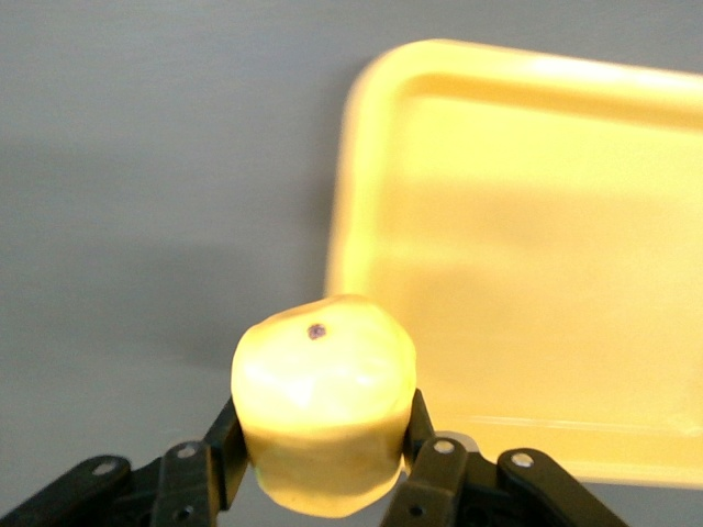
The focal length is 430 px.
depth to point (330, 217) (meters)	0.256
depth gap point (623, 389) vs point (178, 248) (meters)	0.051
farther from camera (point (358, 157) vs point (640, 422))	point (640, 422)
